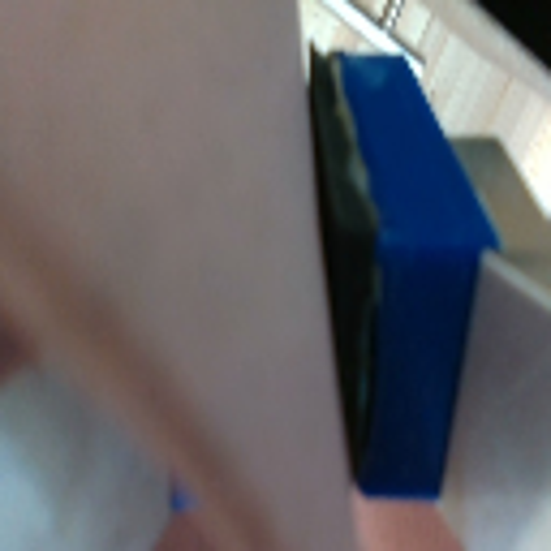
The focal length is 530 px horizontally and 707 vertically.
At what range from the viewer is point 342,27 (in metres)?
0.658

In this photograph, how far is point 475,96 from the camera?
0.697 meters

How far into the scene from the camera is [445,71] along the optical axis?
684 mm

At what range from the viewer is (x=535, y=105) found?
708 millimetres

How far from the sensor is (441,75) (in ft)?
2.248

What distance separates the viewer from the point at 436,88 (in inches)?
27.14
